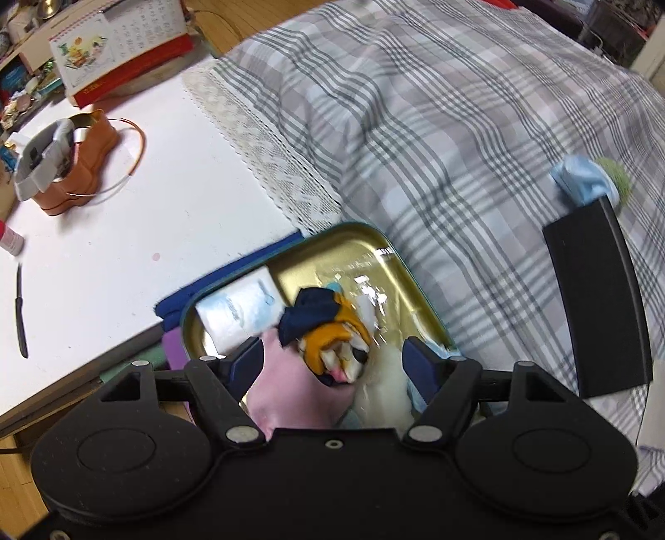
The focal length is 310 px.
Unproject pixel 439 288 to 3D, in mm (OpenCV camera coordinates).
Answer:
(89, 14, 256)

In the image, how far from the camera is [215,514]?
1.46 inches

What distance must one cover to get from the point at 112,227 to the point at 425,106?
0.398 meters

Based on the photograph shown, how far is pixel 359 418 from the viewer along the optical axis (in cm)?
22.8

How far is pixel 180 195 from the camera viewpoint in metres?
0.340

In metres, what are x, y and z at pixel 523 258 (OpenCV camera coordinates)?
(0.159, -0.011, 0.229)

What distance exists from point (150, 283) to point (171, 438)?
0.300 meters

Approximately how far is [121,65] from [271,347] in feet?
1.779

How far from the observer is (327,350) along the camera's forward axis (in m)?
0.186

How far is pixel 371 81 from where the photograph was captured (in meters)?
0.280

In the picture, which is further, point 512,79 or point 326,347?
point 512,79

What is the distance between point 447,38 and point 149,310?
51.7cm

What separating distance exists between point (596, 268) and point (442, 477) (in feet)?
0.789

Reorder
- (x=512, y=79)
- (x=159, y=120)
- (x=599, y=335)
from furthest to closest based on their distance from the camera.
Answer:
(x=159, y=120) → (x=512, y=79) → (x=599, y=335)

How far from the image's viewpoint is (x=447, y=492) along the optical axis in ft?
0.141

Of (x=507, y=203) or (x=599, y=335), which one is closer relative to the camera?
(x=599, y=335)

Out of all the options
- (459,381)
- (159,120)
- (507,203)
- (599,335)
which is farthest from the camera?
(159,120)

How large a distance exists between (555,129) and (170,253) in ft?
1.574

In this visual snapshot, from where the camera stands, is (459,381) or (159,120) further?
(159,120)

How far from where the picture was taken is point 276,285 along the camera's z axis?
0.925 ft

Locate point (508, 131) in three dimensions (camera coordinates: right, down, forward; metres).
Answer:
(0.186, -0.152, 0.273)

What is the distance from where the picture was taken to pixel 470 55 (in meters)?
0.314

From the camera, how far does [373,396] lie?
0.235 m
